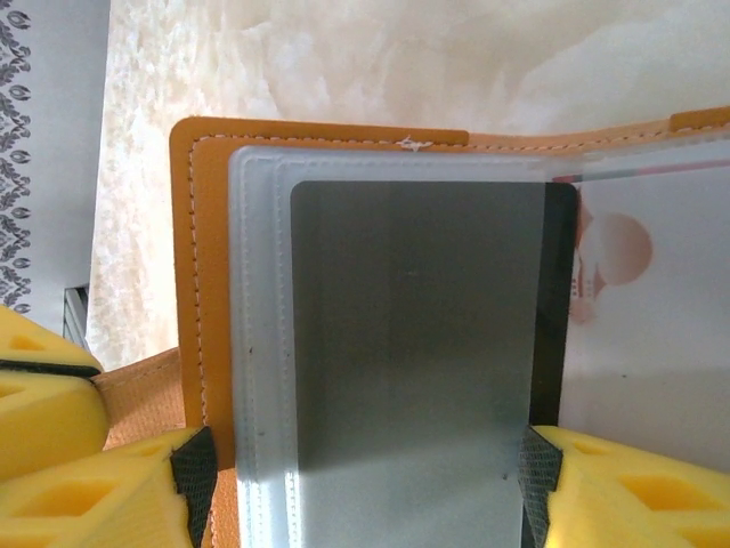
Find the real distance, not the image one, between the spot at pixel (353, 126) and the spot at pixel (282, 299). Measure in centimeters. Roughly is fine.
4

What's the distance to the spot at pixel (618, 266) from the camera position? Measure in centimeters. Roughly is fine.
8

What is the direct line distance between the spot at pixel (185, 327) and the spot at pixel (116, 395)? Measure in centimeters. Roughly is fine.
2

